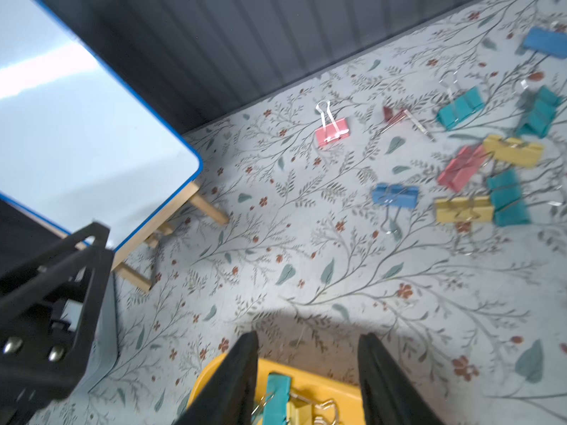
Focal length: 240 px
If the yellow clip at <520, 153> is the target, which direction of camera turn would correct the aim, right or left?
right
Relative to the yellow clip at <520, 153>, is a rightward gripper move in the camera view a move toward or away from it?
toward
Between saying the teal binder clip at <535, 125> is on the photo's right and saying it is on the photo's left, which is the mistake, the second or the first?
the second
